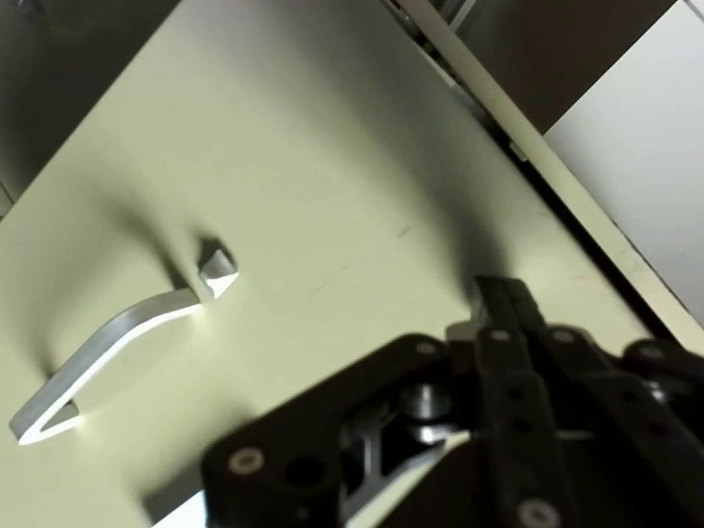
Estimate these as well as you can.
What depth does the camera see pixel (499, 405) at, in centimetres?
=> 9.2 centimetres.
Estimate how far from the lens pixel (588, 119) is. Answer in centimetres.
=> 92.6 centimetres.
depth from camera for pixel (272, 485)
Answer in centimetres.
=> 8.4 centimetres.
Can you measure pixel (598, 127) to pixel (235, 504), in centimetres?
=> 99.4 centimetres.
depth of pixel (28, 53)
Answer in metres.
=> 0.508 metres.
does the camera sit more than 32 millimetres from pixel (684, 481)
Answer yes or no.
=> Yes.
